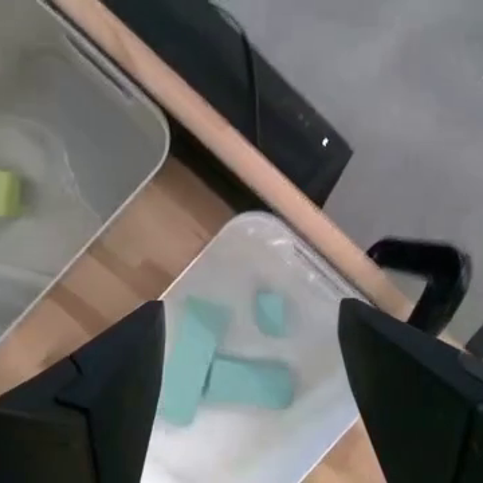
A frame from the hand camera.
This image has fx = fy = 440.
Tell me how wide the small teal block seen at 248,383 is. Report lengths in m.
0.033
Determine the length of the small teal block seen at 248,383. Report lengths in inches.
2.6
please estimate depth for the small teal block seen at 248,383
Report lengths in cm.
32.8
